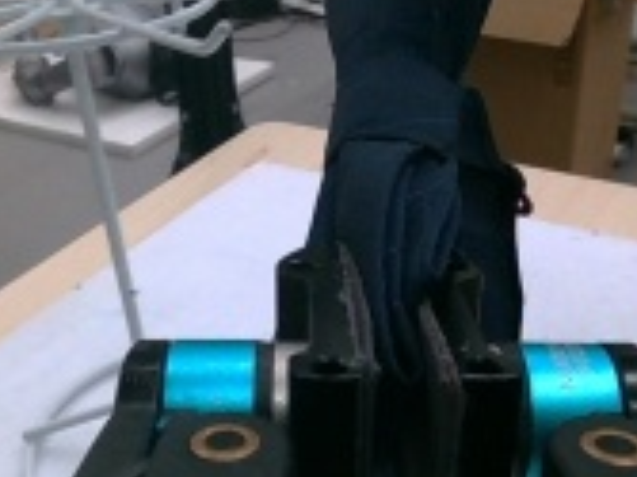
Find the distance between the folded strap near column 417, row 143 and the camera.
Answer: 0.11 m
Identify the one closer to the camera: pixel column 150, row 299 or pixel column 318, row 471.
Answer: pixel column 318, row 471
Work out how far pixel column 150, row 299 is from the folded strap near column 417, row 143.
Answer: 0.39 m
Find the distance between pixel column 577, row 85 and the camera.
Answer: 1.66 m
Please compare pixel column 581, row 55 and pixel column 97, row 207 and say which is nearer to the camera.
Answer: pixel column 581, row 55
